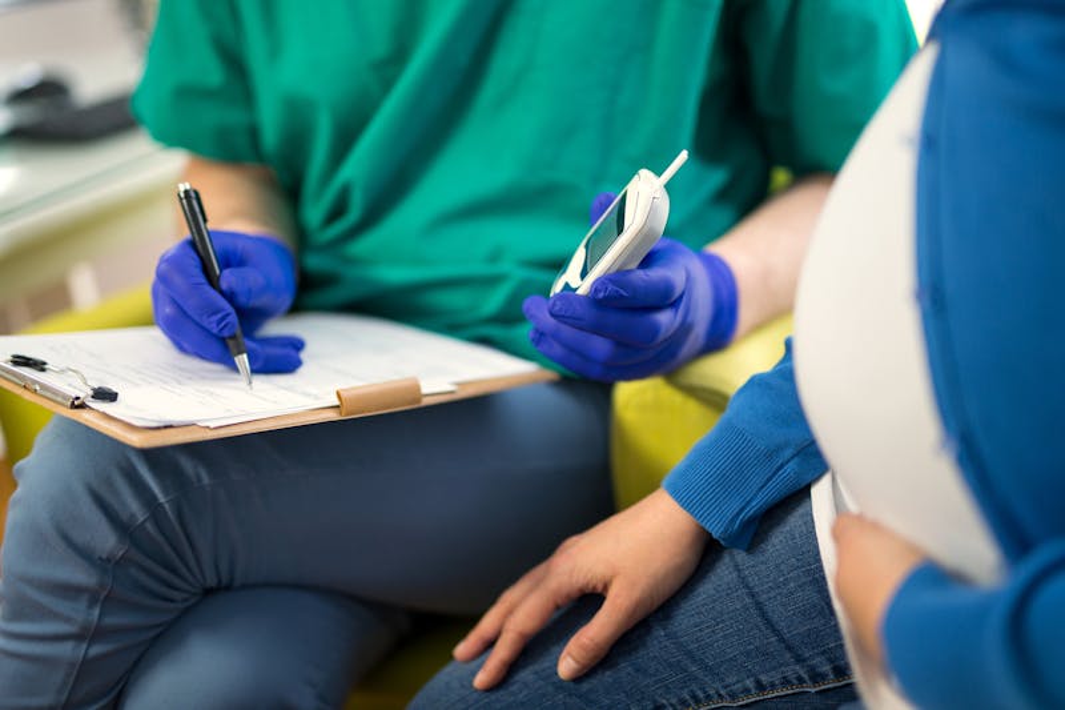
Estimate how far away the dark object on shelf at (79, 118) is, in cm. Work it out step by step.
Edge pixels: (9, 137), (131, 112)
True size ~ 17.5 cm
Size in pixels = sqrt((131 - 9)**2 + (137 - 112)**2) = 125 px
Focal length ~ 1040 px
Distance = focal length * true size / size in pixels = 1040 * 17.5 / 125 = 145.6 cm
